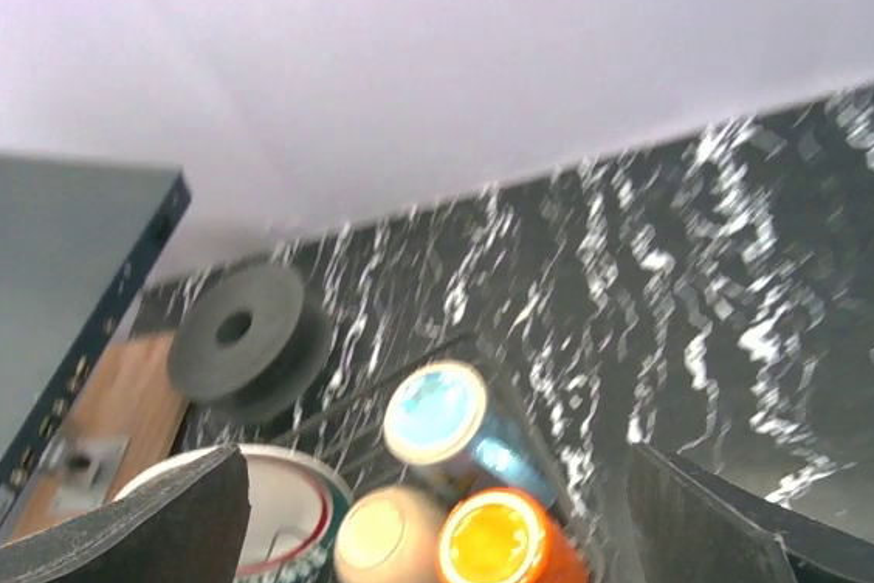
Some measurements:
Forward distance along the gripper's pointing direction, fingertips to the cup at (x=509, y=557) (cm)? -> About 10.6 centimetres
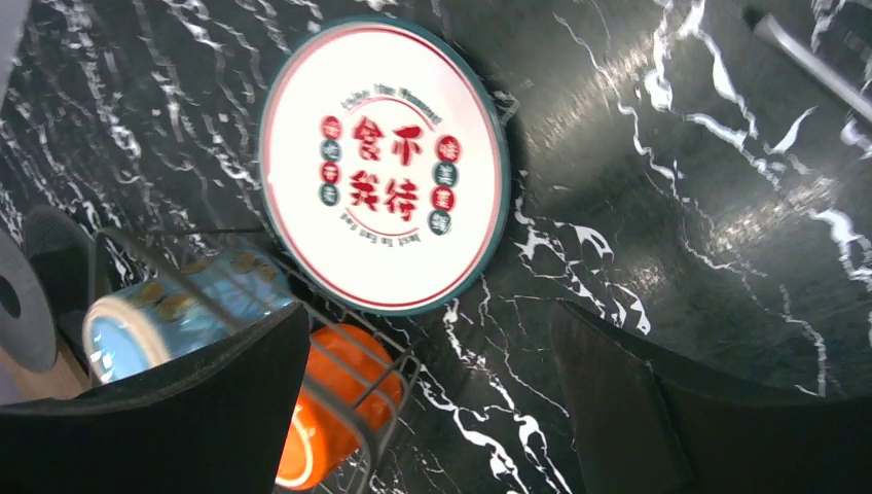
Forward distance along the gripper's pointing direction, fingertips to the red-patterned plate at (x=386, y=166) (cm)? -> About 16.5 centimetres
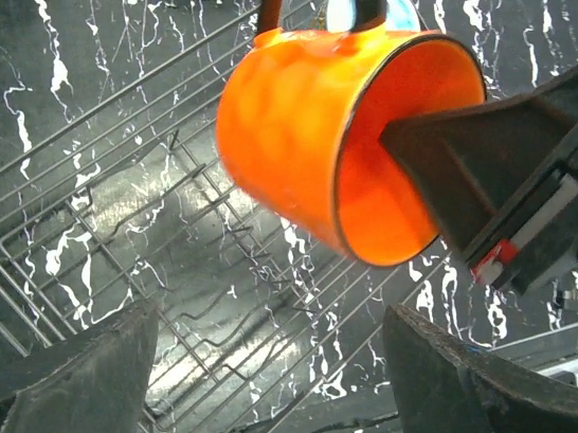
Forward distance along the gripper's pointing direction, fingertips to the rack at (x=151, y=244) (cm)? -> About 19.5 centimetres
